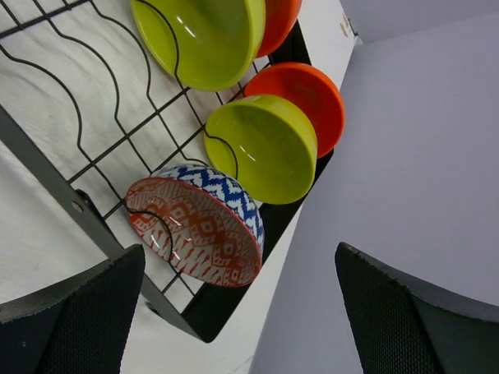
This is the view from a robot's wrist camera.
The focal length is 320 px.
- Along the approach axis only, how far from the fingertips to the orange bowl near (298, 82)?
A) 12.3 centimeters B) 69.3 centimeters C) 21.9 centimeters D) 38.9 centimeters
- C
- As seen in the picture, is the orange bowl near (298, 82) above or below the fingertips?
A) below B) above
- B
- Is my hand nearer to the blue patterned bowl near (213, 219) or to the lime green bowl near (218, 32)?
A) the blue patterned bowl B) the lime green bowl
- A
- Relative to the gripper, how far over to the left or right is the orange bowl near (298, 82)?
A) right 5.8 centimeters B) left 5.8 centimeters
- A
